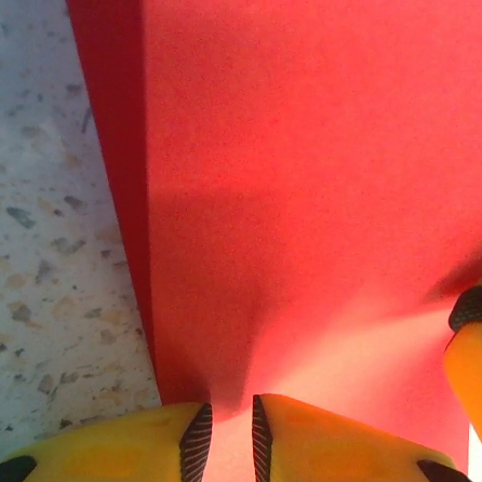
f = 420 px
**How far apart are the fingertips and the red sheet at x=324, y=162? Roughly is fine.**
It measures 2 inches.

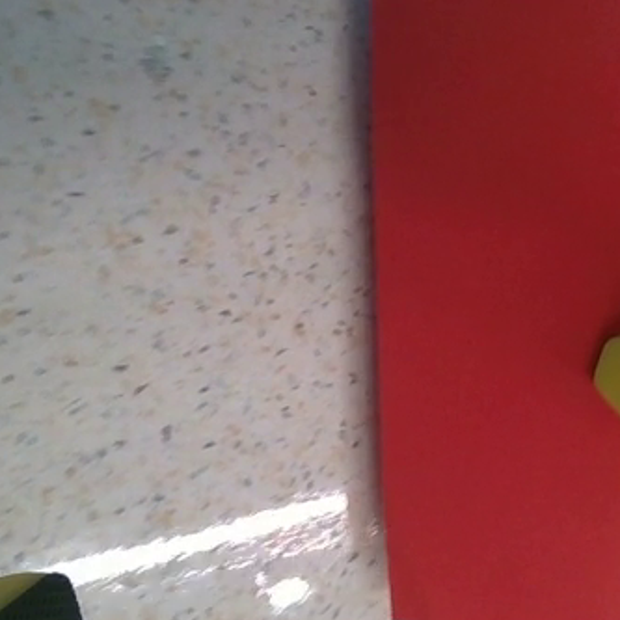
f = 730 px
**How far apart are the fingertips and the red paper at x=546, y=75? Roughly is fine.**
It measures 6 inches.

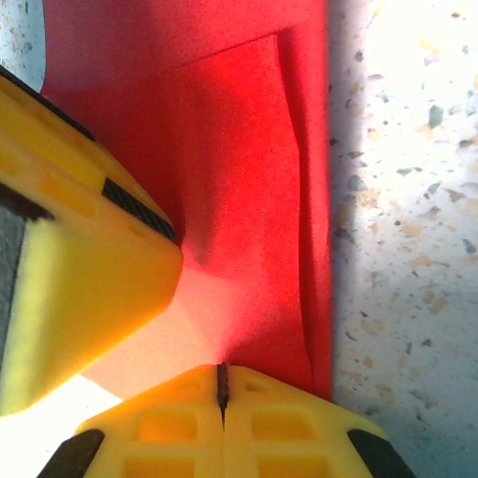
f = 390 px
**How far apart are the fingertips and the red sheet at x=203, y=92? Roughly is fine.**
It measures 3 inches.

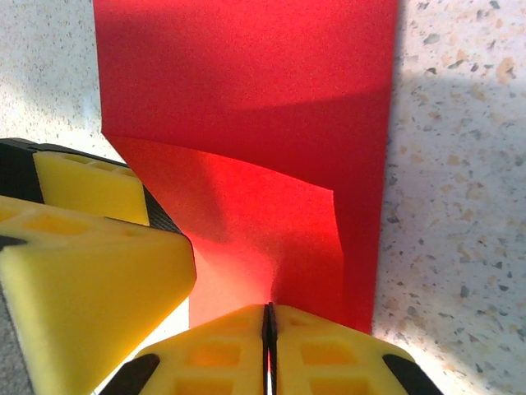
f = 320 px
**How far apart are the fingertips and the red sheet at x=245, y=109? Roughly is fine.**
It measures 3 inches.

